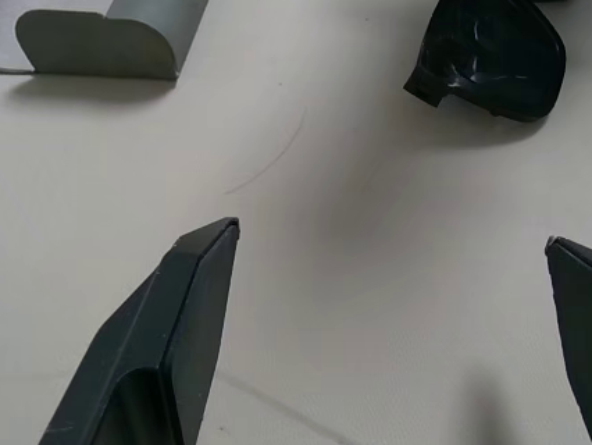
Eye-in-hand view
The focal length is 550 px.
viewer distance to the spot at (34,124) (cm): 20.2
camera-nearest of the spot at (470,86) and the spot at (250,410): spot at (250,410)
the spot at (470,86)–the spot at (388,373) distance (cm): 10.2
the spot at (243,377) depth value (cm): 14.2
